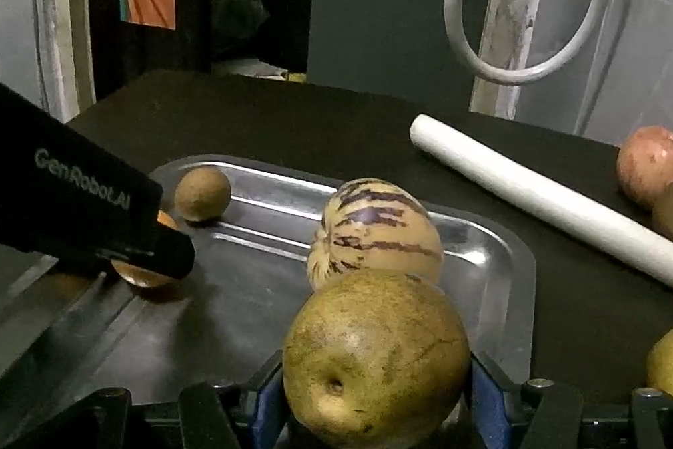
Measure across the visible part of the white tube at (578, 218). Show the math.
Actual size ≈ 2.2 cm
Opposite edges: (570, 235), (589, 198)
Apparent size = √((589 − 570)² + (235 − 198)²) = 42 px
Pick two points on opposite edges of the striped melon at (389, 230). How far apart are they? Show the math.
Actual size ≈ 4.5 cm
Opposite edges: (315, 235), (435, 228)
Apparent size = √((435 − 315)² + (235 − 228)²) = 120 px
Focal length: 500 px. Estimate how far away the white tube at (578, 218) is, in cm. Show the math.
Depth = focal length × actual size / apparent size = 500 × 2.2 / 42 = 26.2 cm
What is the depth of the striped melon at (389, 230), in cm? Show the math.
Depth = focal length × actual size / apparent size = 500 × 4.5 / 120 = 18.8 cm
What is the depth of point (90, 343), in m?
0.170
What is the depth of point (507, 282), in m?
0.212
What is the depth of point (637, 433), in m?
0.073
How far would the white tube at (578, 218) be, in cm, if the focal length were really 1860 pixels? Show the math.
Depth = focal length × actual size / apparent size = 1860 × 2.2 / 42 = 97.4 cm
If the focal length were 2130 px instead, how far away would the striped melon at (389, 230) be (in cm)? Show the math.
Depth = focal length × actual size / apparent size = 2130 × 4.5 / 120 = 79.9 cm
